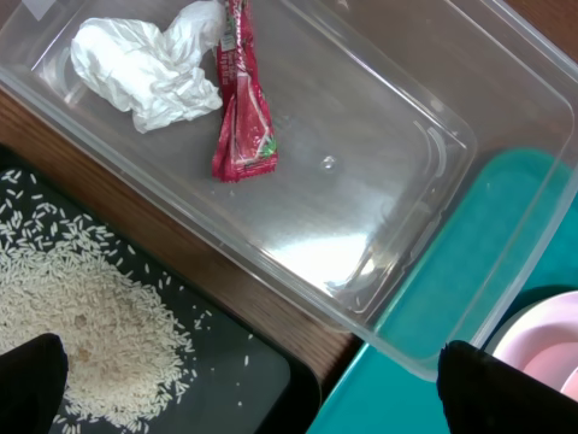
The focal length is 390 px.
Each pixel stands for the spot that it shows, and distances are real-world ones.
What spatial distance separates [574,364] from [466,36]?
0.748 ft

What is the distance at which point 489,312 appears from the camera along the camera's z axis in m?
0.202

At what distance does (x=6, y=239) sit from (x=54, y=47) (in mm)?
135

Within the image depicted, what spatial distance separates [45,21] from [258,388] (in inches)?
11.50

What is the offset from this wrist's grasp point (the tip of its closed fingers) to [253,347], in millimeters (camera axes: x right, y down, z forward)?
(-16, 59, 181)

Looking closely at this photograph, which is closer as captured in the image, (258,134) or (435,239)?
(258,134)

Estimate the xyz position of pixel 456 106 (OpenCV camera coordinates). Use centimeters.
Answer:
(12.5, -8.2, 30.4)

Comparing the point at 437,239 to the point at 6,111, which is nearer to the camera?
the point at 6,111

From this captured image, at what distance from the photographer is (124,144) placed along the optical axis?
0.861 ft

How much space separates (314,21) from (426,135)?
0.402 feet

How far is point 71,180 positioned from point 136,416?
16.7 centimetres

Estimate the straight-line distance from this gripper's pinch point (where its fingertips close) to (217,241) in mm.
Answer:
185

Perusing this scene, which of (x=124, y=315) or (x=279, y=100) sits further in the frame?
(x=279, y=100)

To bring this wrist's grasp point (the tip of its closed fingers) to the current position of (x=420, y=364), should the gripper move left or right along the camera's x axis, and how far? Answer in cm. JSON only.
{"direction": "right", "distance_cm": 7.4}

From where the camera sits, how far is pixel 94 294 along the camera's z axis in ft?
0.827

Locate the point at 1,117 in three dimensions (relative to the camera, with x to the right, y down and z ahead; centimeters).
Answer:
(-19.6, -6.8, 24.9)

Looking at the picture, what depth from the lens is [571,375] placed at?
0.275 m

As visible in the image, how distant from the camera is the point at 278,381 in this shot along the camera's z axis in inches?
11.00

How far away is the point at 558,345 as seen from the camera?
315mm

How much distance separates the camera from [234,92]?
0.246 meters

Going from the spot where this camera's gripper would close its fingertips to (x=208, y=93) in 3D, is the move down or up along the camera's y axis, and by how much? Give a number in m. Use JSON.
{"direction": "up", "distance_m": 0.110}

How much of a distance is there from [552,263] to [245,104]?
279 millimetres

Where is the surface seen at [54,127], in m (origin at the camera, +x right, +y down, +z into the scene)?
(-0.161, -0.062, 0.254)

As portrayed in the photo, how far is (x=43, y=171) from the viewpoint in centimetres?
25.1

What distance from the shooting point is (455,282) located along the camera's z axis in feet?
1.028
